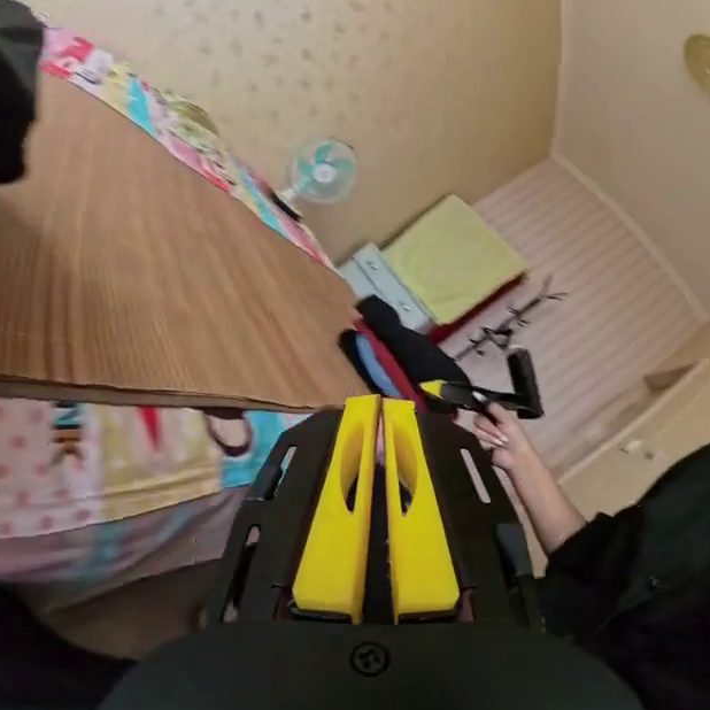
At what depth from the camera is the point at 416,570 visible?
59 millimetres

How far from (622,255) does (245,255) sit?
3429mm

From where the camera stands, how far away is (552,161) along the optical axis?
2.84m

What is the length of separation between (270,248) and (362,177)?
165.7 cm

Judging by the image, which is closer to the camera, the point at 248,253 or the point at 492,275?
the point at 248,253

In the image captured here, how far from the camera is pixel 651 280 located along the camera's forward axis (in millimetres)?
2339

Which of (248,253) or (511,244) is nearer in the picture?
(248,253)

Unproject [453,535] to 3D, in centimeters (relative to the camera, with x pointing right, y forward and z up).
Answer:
(2.3, 6.6, -4.2)

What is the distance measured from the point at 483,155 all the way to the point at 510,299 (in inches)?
54.98

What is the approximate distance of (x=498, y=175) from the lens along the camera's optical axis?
2943 millimetres

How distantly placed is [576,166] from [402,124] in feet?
6.93

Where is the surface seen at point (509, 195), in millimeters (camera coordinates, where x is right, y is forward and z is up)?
(1531, 2934, 1696)

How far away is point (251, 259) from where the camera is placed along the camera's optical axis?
0.79 metres

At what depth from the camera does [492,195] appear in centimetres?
299.8

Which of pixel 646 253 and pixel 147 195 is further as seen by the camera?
pixel 646 253

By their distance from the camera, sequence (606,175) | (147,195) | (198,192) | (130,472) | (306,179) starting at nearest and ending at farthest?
(130,472) < (147,195) < (198,192) < (306,179) < (606,175)

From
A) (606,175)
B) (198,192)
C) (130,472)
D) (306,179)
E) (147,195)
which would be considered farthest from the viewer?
(606,175)

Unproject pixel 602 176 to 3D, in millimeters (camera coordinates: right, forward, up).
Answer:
(2383, 2421, 1917)

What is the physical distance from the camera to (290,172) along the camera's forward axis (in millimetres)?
1740

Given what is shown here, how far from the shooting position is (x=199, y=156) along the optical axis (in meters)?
1.06

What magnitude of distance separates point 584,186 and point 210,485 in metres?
4.00

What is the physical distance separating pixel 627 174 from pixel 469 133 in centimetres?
152.5

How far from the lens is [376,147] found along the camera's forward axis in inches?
83.00
